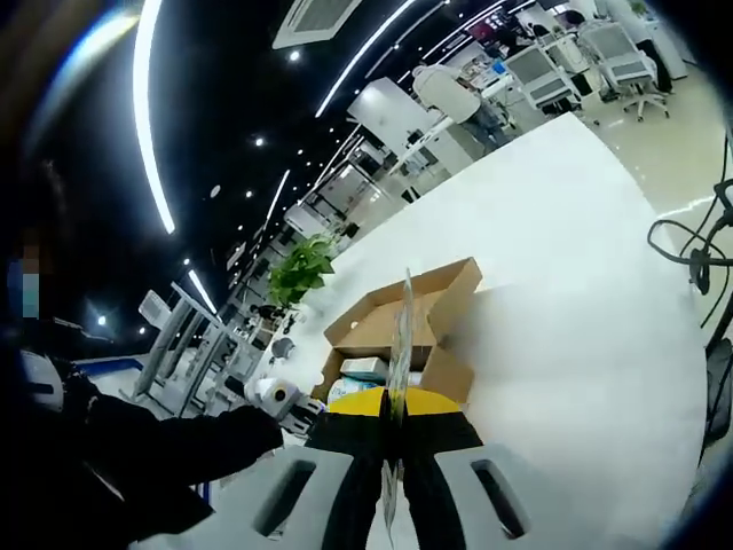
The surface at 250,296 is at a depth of 5395mm.
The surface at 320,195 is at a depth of 5881mm.
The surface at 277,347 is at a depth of 1129mm.
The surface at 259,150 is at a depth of 3437mm.
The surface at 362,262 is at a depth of 1126mm.
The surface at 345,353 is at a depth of 471mm.
